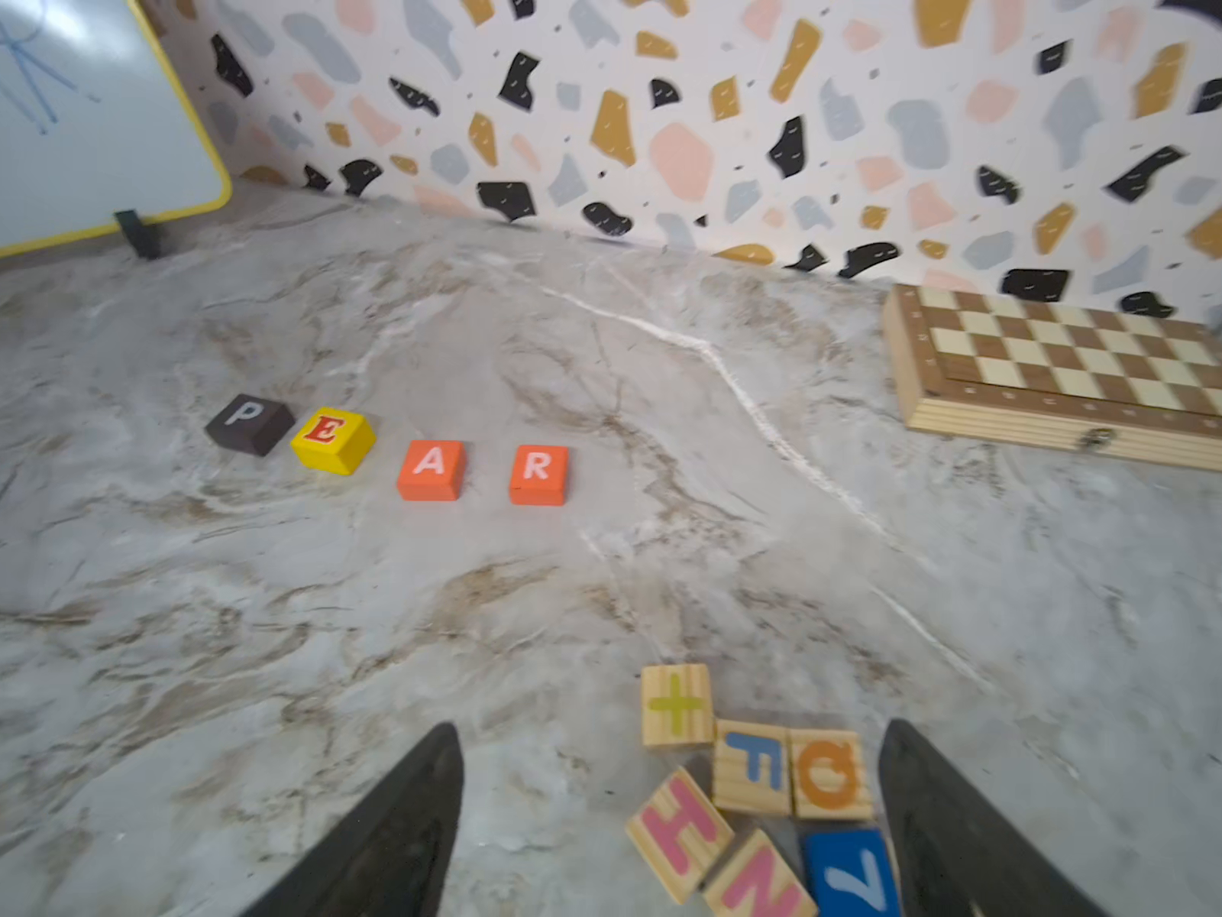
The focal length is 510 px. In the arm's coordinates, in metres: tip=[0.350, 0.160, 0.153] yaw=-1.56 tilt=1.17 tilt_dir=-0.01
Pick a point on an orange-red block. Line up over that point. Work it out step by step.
Orange-red block: at (538, 475)
Spot straight below the gripper: (657, 836)
Error right in the image ≈ -0.070 m
Error up in the image ≈ 0.154 m
Image right, in the arm's axes = (cos(yaw), sin(yaw)) = (cos(-1.56), sin(-1.56)) = (0.011, -1.000)
Image up, in the arm's axes = (-sin(yaw), cos(yaw)) = (1.000, 0.011)
Move = error right × image right + error up × image up = -0.070 × (0.011, -1.000) + 0.154 × (1.000, 0.011) = (0.153, 0.072) m
New position = tip + move = (0.350, 0.160) + (0.153, 0.072) = (0.503, 0.232) m
Length of the move = √(0.153² + 0.072²) = 0.169 m
Lined up already (within 0.02 m)? 0.169 ≥ 0.02, so no
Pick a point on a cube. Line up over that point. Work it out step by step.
Cube: at (248, 428)
Spot straight below the gripper: (657, 836)
Error right in the image ≈ -0.236 m
Error up in the image ≈ 0.176 m
Image right, in the arm's axes = (cos(yaw), sin(yaw)) = (cos(-1.56), sin(-1.56)) = (0.011, -1.000)
Image up, in the arm's axes = (-sin(yaw), cos(yaw)) = (1.000, 0.011)
Move = error right × image right + error up × image up = -0.236 × (0.011, -1.000) + 0.176 × (1.000, 0.011) = (0.173, 0.238) m
New position = tip + move = (0.350, 0.160) + (0.173, 0.238) = (0.523, 0.398) m
Length of the move = √(0.173² + 0.238²) = 0.294 m
Lined up already (within 0.02 m)? 0.294 ≥ 0.02, so no
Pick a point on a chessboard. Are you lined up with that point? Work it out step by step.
Chessboard: at (1012, 371)
Spot straight below the gripper: (657, 836)
Error right in the image ≈ 0.232 m
Error up in the image ≈ 0.242 m
Image right, in the arm's axes = (cos(yaw), sin(yaw)) = (cos(-1.56), sin(-1.56)) = (0.011, -1.000)
Image up, in the arm's axes = (-sin(yaw), cos(yaw)) = (1.000, 0.011)
Move = error right × image right + error up × image up = 0.232 × (0.011, -1.000) + 0.242 × (1.000, 0.011) = (0.245, -0.229) m
New position = tip + move = (0.350, 0.160) + (0.245, -0.229) = (0.595, -0.069) m
Length of the move = √(0.245² + (-0.229)²) = 0.335 m
Lined up (within 0.02 m)? 0.335 ≥ 0.02, so no
